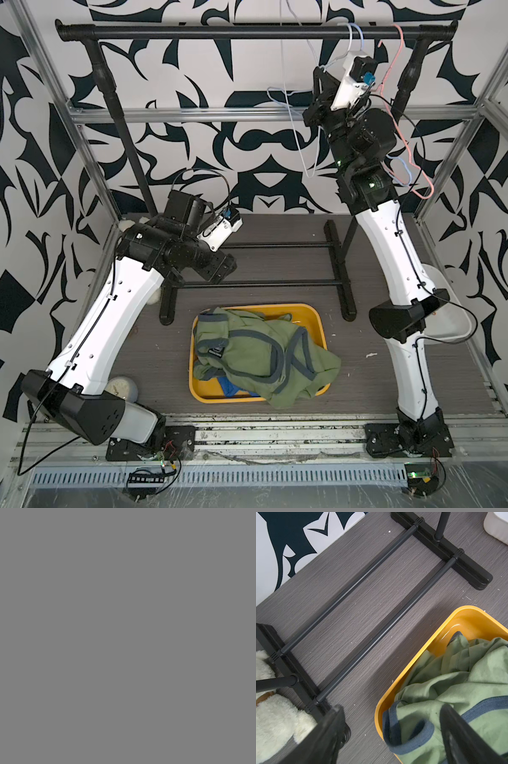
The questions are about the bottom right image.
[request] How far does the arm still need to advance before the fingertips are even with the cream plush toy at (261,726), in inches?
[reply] 4.6 in
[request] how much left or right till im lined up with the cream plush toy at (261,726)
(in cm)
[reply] 26.5 cm to the left
